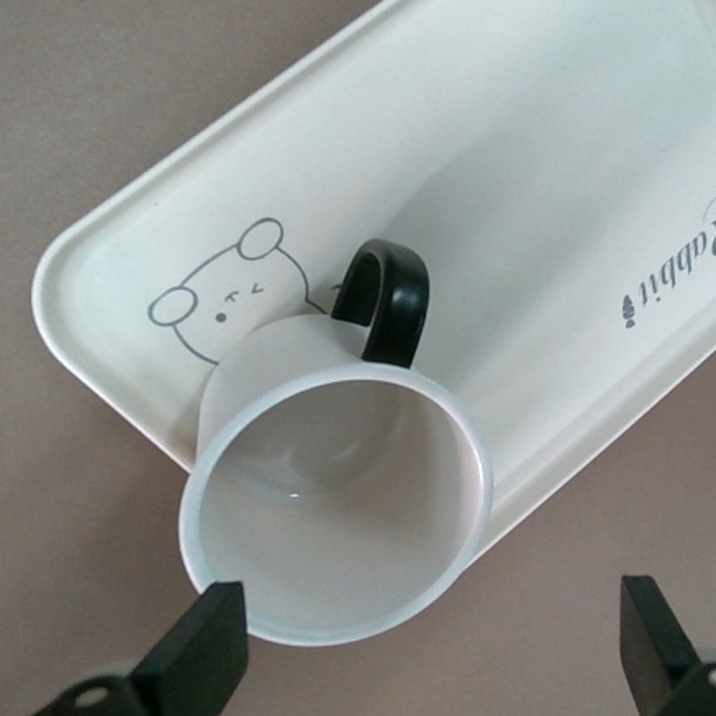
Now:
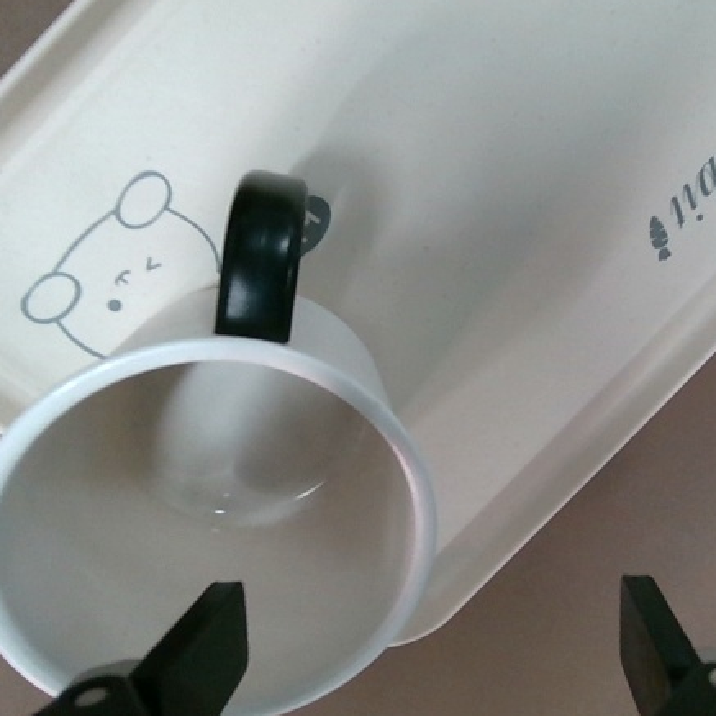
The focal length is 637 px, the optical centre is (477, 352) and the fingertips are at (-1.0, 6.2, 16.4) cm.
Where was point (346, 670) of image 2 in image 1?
[408, 609]
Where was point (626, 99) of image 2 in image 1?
[619, 209]
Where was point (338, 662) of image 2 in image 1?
[401, 604]
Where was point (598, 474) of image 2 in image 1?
[561, 486]
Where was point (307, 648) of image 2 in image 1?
[374, 592]
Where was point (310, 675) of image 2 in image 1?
[381, 613]
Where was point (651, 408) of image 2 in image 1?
[609, 438]
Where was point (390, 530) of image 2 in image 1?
[439, 508]
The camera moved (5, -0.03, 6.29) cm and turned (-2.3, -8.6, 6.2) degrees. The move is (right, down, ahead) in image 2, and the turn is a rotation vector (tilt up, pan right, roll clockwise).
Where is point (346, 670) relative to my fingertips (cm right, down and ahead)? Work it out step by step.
Match in image 1: (408, 609)
Lens distortion: small
Without the rotation = (408, 609) rotated by (2.3, 8.6, -6.2) degrees = (530, 580)
Disparity in x = 530 - 346 = 184 px
Pixels from centre = 530 - 477 = 53 px
Depth = (focal length * move right - pixels from centre * move ahead) / disparity = (637 * 5 - 53 * 6.29) / 184 = (3185 - 333.37) / 184 = 2851.63 / 184 = 15.5 cm
Right of the camera = (x - centre x) * depth / focal length = (346 - 477) * 15.5 / 637 = -3.2 cm
Down from the camera = (y - centre y) * depth / focal length = (670 - 352) * 15.5 / 637 = 7.7 cm
Offset = (right, down, depth) - fingertips = (-3.2, 7.7, 15.5) - (-1.0, 6.2, 16.4) = (-2.2, 1.5, -0.9) cm
Is that point where the fingertips would close? maybe
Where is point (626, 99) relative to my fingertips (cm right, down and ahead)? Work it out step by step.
Match in image 1: (619, 209)
Lens distortion: small
Without the rotation = (619, 209) rotated by (2.3, 8.6, -6.2) degrees = (707, 154)
Disparity in x = 707 - 626 = 81 px
Pixels from centre = 707 - 477 = 230 px
Depth = (focal length * move right - pixels from centre * move ahead) / disparity = (637 * 5 - 230 * 6.29) / 81 = (3185 - 1446.7) / 81 = 1738.3 / 81 = 21.5 cm
Right of the camera = (x - centre x) * depth / focal length = (626 - 477) * 21.5 / 637 = 5.0 cm
Down from the camera = (y - centre y) * depth / focal length = (99 - 352) * 21.5 / 637 = -8.5 cm
Offset = (right, down, depth) - fingertips = (5.0, -8.5, 21.5) - (-1.0, 6.2, 16.4) = (6.0, -14.7, 5.1) cm
Is that point where the fingertips would close? no
